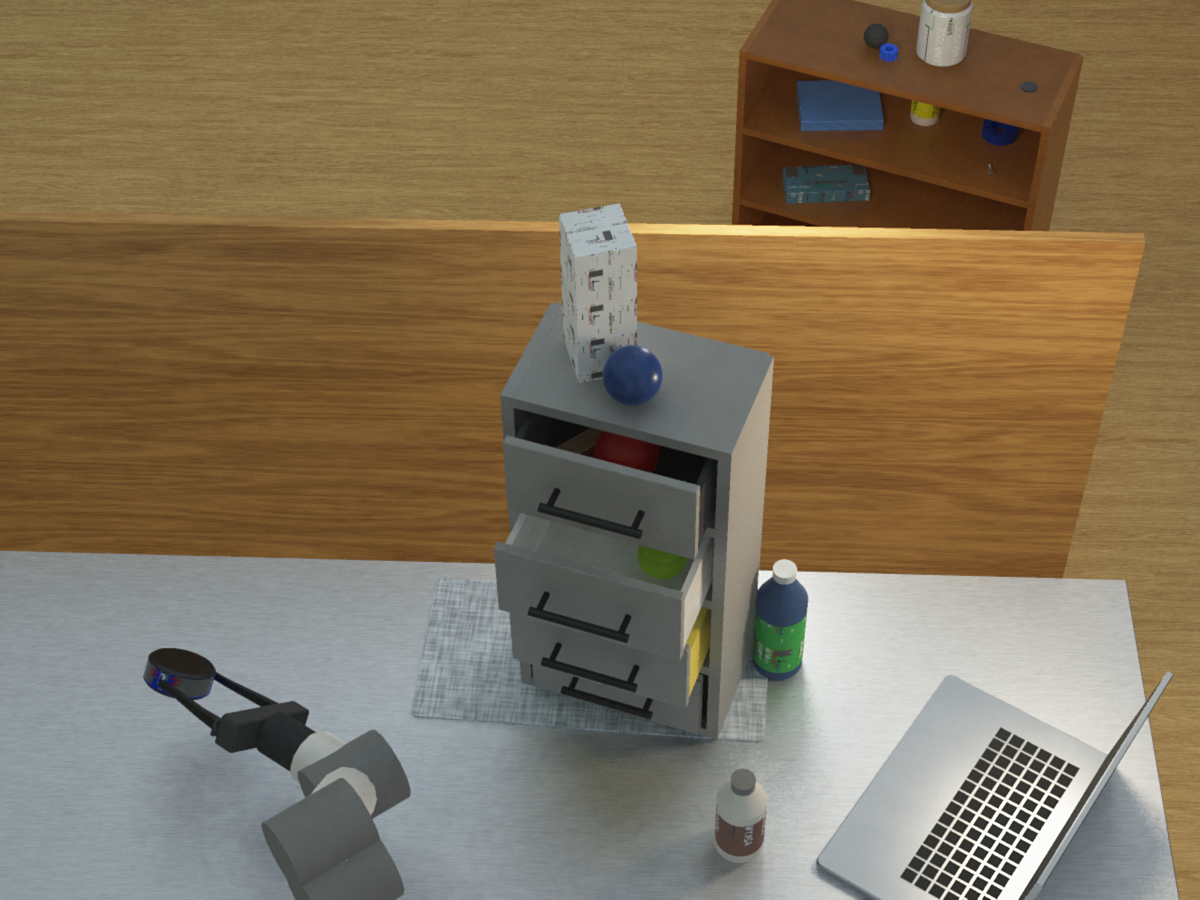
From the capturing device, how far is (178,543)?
330.0 centimetres

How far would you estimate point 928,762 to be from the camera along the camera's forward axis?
254.0 cm

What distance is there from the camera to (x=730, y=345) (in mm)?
2291

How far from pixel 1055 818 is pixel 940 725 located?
0.616 feet

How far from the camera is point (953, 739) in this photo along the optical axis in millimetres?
2563

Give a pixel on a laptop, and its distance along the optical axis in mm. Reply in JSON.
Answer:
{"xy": [972, 802], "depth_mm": 2498}

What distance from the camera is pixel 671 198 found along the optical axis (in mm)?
4231

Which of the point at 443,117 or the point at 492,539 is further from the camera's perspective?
the point at 443,117

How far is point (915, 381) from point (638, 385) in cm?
87.0

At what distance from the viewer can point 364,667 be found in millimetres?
2668

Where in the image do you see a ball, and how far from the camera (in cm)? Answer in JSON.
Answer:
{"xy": [632, 375], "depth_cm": 218.1}

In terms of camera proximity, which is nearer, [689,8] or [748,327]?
[748,327]

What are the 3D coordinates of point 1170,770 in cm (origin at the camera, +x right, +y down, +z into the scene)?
(92.3, 51.9, 325.6)

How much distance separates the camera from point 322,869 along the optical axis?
218.3 centimetres

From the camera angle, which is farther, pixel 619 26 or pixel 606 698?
pixel 619 26

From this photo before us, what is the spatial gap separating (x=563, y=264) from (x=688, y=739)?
2.326 ft

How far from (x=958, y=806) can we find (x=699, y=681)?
0.358 m

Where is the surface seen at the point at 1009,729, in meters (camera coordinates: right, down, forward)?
(0.524, 0.357, 2.572)

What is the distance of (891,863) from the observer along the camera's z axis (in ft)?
8.014
